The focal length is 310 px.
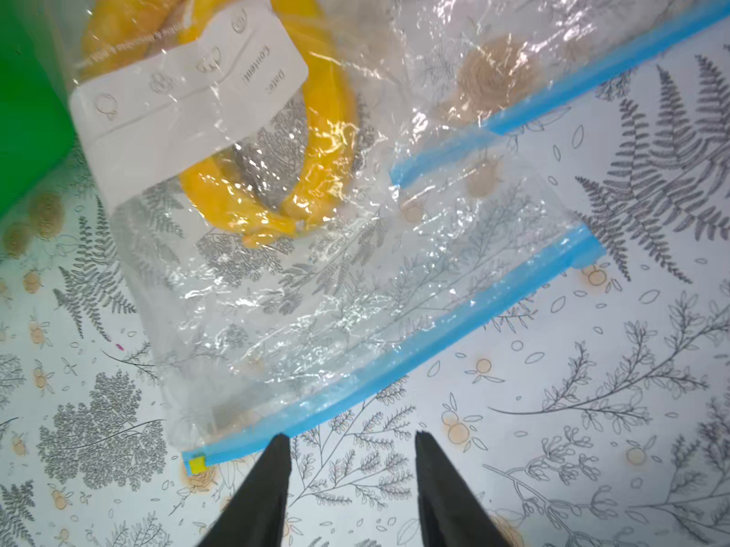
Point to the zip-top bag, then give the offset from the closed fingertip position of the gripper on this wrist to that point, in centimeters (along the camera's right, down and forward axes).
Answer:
[284,307], offset (-5.2, -2.9, 11.9)

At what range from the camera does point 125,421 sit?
23.2 centimetres

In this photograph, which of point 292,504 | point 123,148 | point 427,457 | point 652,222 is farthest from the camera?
point 292,504

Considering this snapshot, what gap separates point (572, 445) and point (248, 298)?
0.721 ft

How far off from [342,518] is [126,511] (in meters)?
0.178

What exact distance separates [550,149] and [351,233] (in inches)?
5.02

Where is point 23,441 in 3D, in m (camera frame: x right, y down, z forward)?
(-0.298, 0.137, 0.247)

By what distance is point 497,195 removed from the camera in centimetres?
19.3

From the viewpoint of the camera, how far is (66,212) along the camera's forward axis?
0.247m

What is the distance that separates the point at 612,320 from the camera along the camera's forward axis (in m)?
0.182

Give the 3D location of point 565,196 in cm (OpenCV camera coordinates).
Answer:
(11.7, -4.2, 18.8)

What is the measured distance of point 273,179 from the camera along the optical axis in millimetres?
207

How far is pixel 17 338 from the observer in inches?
9.91

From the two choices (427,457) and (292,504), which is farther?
(292,504)

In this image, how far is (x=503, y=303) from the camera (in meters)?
0.186

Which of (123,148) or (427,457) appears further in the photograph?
(123,148)

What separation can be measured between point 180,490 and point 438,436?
196 millimetres

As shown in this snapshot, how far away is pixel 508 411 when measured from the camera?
7.45 inches
